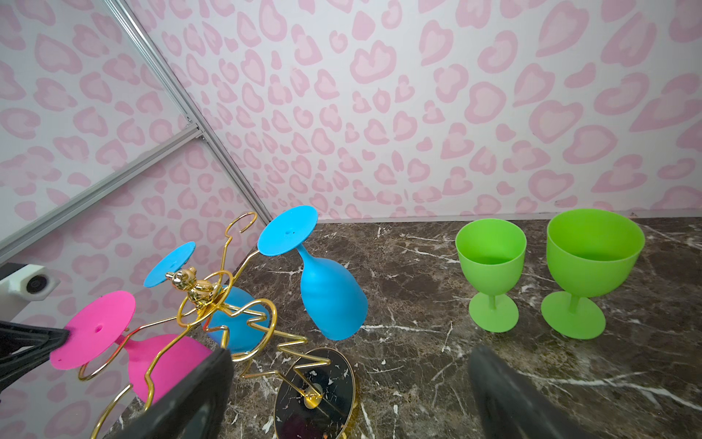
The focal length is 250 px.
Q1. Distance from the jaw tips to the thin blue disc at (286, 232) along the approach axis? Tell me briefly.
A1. Approx. 18.2 cm.

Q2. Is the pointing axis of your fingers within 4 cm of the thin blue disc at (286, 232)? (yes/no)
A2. No

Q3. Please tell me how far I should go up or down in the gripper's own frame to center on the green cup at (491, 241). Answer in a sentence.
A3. It's 10.6 cm down.

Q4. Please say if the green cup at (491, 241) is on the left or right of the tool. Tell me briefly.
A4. Should be right.

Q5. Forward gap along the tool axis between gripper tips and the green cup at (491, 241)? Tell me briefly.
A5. Something like 25.4 cm.

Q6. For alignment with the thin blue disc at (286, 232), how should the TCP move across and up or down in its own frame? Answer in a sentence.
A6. You'd move 6.8 cm left and 4.9 cm down.

